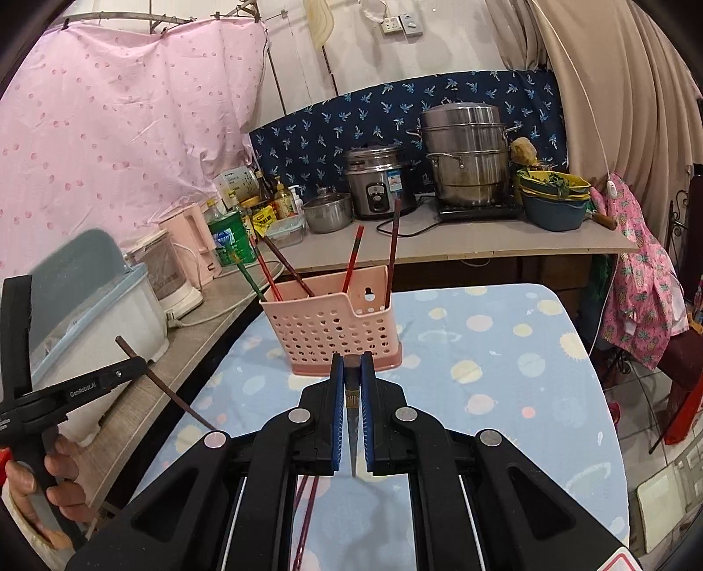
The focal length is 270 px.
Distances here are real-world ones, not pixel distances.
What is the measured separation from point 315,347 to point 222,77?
1223mm

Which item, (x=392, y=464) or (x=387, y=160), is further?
(x=387, y=160)

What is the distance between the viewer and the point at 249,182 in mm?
1179

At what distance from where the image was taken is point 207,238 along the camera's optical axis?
0.70 m

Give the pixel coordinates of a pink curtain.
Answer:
(108, 132)

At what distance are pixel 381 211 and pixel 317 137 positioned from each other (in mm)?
523

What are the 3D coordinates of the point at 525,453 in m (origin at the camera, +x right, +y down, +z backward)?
(0.197, 0.181, -0.228)

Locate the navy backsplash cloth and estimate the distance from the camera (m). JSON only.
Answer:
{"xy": [396, 109], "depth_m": 0.922}

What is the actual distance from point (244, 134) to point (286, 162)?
271 mm

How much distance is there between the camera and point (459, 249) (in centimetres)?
62.9

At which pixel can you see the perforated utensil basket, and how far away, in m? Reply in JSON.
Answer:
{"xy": [334, 330], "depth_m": 0.381}

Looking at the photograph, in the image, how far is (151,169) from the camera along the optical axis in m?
0.64

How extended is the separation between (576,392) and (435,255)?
45.2cm

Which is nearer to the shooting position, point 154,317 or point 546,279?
point 154,317

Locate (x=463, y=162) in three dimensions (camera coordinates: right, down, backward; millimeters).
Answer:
(314, -380, -668)

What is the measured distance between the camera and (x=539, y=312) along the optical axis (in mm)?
414

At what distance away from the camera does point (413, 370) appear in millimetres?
392

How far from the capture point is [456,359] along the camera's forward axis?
38.6cm

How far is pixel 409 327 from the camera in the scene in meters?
0.48
